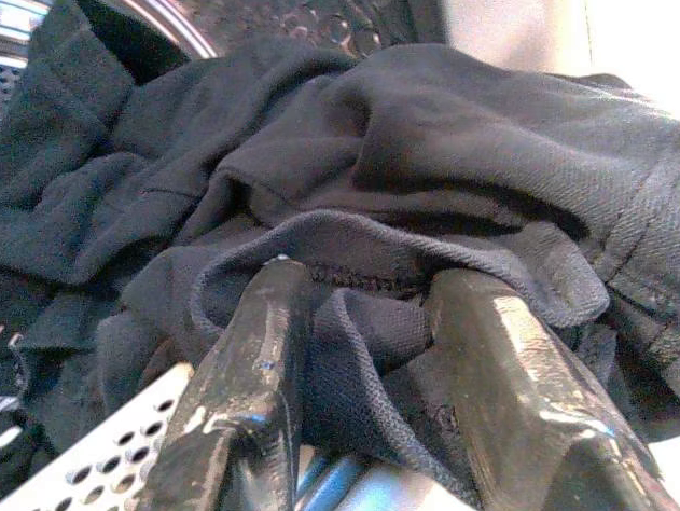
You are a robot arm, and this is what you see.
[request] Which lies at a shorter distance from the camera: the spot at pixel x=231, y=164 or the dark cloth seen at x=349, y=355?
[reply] dark cloth seen at x=349, y=355
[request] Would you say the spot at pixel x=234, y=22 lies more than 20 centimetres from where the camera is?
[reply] Yes
